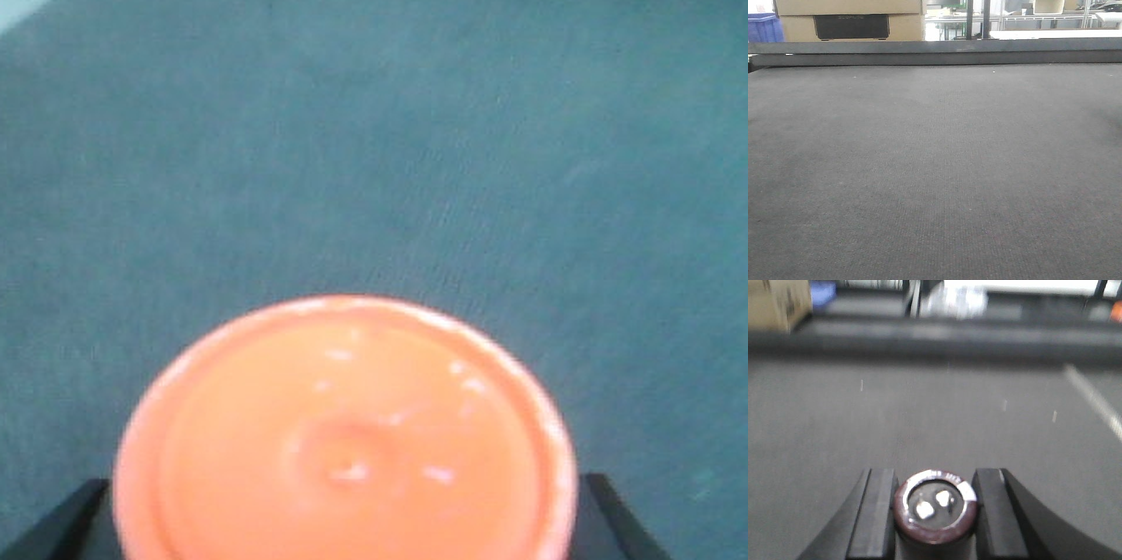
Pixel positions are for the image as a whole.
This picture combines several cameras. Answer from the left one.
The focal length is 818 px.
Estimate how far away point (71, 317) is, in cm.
28.7
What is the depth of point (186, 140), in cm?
32.7
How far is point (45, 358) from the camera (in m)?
0.269
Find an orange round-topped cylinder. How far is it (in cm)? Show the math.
Position in the image: (343, 475)
Endpoints: (114, 513), (576, 513)
Size in the image = 576 − 114 = 462 px
Actual size ≈ 4.4 cm
Distance = focal length × actual size / size in the image = 818 × 4.4 / 462 = 7.8 cm
